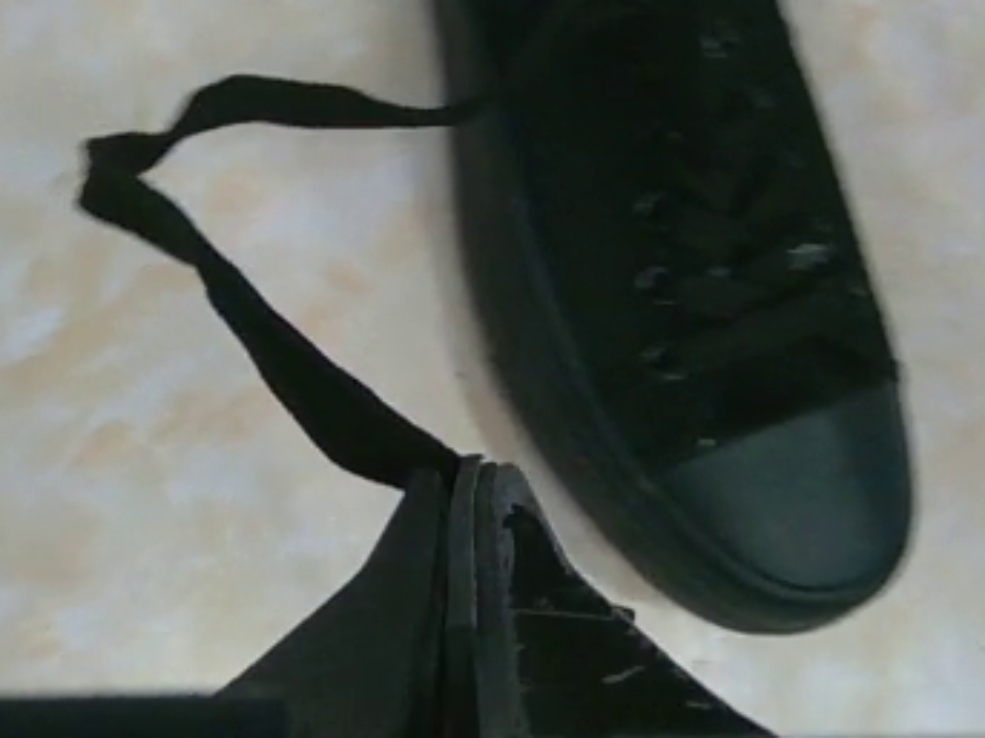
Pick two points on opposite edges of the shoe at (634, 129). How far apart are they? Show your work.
Actual span: about 8.2 cm
Opposite edges: (456, 186), (801, 77)
Apparent span = sqrt((801 - 456)^2 + (186 - 77)^2) = 362 px
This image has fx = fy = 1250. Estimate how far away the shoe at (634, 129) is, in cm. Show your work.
Distance from the camera = focal length * actual span / apparent span = 1250 * 8.2 / 362 = 28.3 cm
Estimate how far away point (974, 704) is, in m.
0.336
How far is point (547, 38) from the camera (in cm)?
25.3
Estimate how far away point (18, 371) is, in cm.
26.7
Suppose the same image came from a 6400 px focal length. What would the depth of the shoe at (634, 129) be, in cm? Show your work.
Distance from the camera = focal length * actual span / apparent span = 6400 * 8.2 / 362 = 145.0 cm
